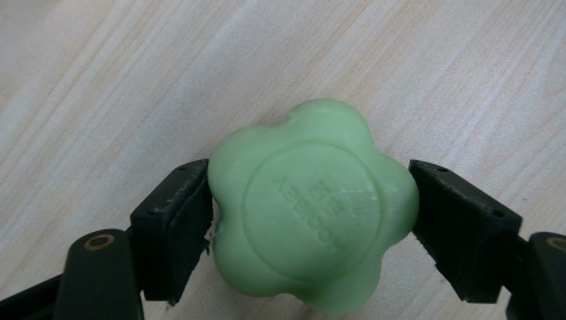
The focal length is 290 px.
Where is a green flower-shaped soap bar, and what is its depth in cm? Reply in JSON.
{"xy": [317, 196], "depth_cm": 6.8}
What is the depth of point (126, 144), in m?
0.116
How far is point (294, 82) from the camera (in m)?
0.116
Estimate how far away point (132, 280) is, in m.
0.053
